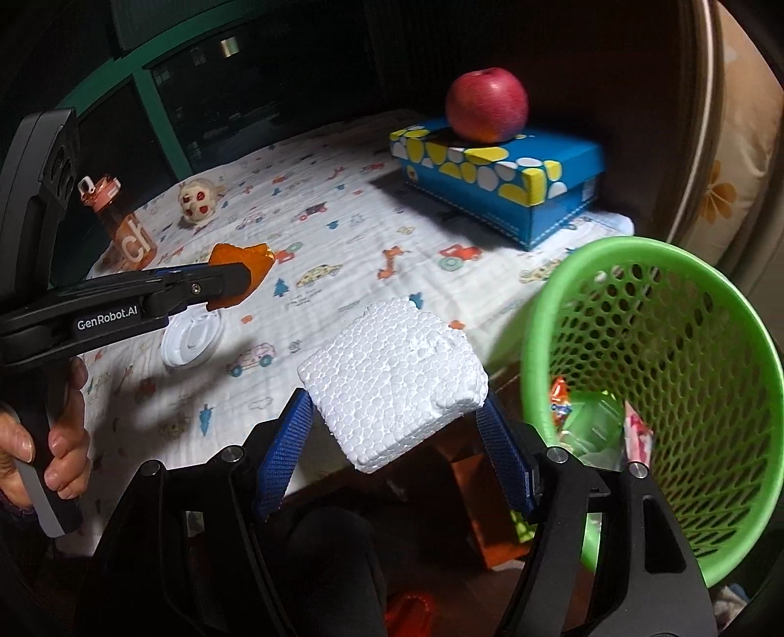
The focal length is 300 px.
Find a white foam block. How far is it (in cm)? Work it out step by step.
Position in the image: (392, 378)
Edge pixels: (323, 418), (463, 332)
Apparent size = √((463 − 323)² + (418 − 332)²) = 164 px
True size ≈ 6.2 cm
Depth = focal length × true size ÷ apparent size = 300 × 6.2 ÷ 164 = 11.3 cm
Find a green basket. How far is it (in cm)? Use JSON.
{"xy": [637, 245], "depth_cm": 18.5}
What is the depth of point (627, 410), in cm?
25.5
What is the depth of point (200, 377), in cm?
25.2
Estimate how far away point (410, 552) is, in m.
0.551
